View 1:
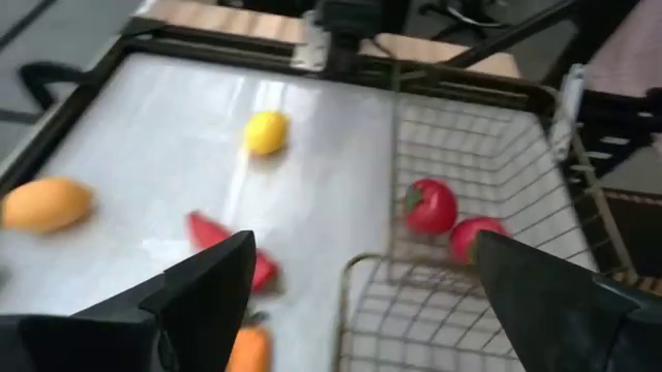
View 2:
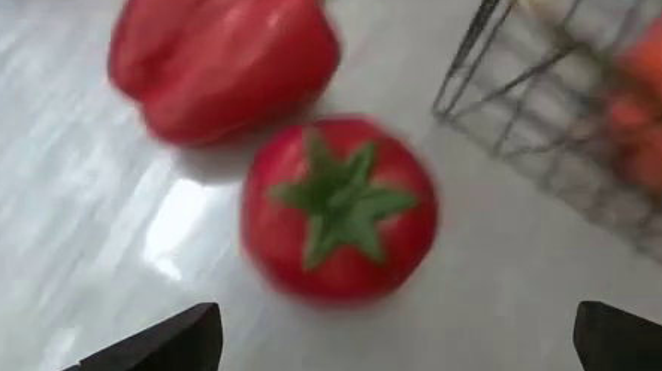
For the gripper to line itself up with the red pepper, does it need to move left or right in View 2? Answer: Left
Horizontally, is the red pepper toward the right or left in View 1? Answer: Left
